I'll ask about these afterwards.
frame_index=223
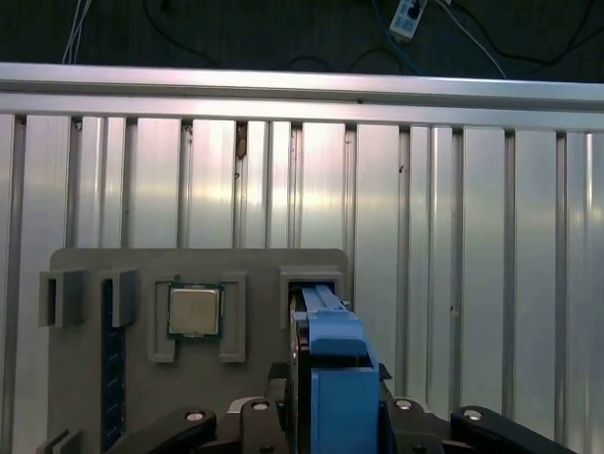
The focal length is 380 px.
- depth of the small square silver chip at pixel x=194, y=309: 248mm
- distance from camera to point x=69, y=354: 257mm
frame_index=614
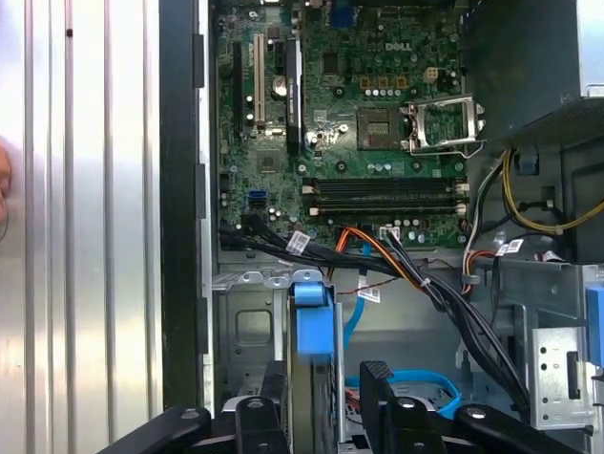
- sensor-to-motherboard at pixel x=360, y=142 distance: 375mm
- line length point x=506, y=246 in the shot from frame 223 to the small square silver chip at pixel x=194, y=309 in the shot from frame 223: 229mm
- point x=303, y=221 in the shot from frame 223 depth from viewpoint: 274mm
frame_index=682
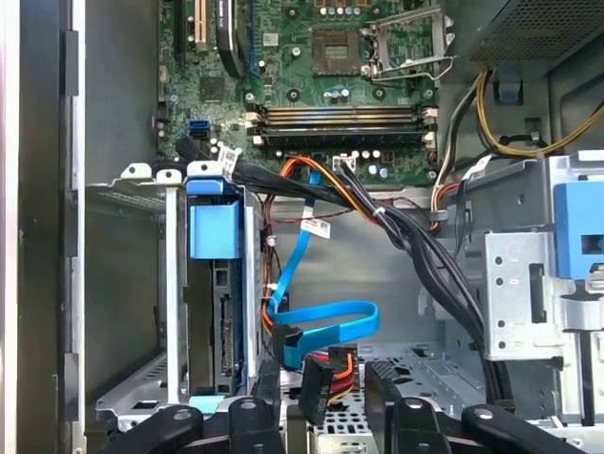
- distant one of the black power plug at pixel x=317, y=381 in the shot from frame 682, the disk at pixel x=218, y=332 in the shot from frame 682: the disk
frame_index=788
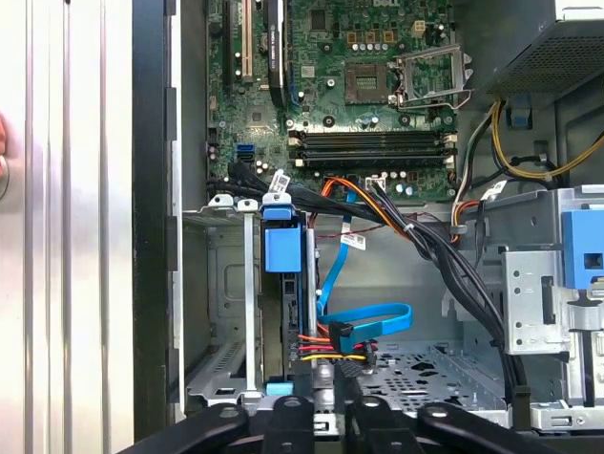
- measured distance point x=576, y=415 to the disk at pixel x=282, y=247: 195mm
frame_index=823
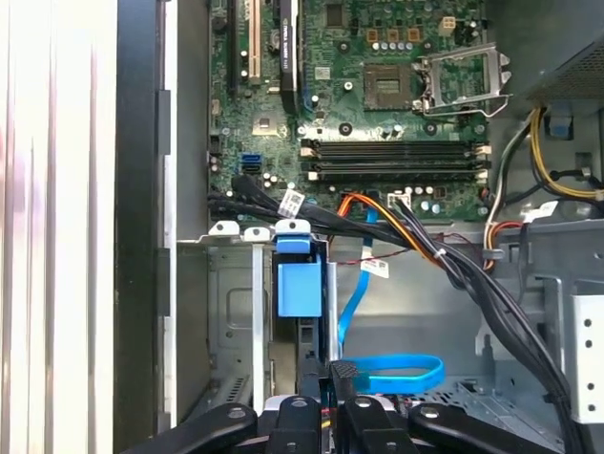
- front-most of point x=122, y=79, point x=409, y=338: point x=122, y=79
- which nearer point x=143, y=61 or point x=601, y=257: point x=143, y=61
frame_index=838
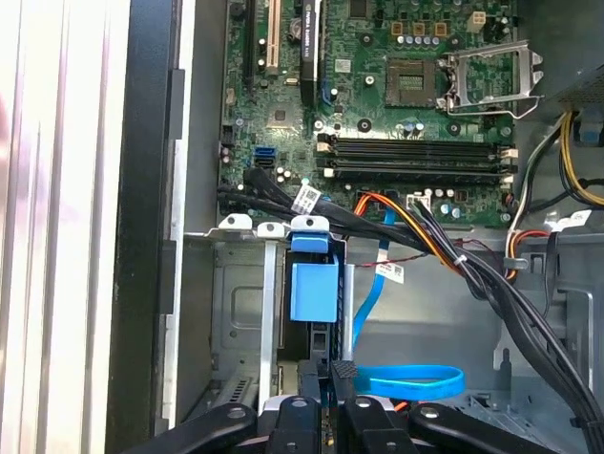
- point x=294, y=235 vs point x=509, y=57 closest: point x=294, y=235
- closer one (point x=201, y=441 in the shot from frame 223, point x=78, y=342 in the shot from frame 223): point x=201, y=441 in the shot from frame 223
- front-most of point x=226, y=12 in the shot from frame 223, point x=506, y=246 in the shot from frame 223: point x=506, y=246 in the shot from frame 223
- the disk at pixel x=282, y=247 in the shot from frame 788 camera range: 228mm
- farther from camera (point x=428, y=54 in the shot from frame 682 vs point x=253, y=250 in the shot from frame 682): point x=428, y=54 in the shot from frame 682
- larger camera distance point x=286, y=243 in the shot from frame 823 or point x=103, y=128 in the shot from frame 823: point x=103, y=128 in the shot from frame 823
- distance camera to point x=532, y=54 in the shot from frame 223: 1166mm
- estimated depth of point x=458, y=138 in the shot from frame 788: 383mm
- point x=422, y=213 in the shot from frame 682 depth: 334mm
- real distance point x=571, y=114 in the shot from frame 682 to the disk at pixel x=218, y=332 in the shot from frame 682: 335mm
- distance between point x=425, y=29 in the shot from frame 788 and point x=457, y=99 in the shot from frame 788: 82mm
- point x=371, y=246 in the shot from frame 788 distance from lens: 389mm
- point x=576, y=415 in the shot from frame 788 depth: 213mm
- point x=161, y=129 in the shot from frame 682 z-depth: 324mm
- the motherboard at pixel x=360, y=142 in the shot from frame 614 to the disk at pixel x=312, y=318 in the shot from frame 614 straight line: 210mm
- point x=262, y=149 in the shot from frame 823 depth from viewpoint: 333mm
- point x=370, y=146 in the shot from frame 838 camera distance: 309mm
